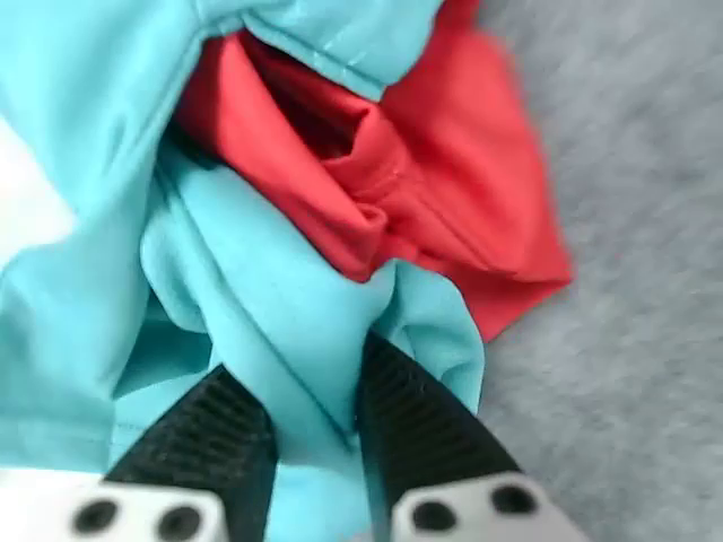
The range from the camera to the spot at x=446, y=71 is seven inches.
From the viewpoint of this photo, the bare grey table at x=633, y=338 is eight inches away.
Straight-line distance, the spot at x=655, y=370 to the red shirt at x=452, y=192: five inches.
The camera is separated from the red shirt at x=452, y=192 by seven inches.
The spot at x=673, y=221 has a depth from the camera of eight inches.
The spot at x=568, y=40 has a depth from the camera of seven inches.
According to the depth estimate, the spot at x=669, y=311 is eight inches from the camera.
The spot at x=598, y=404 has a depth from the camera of nine inches.
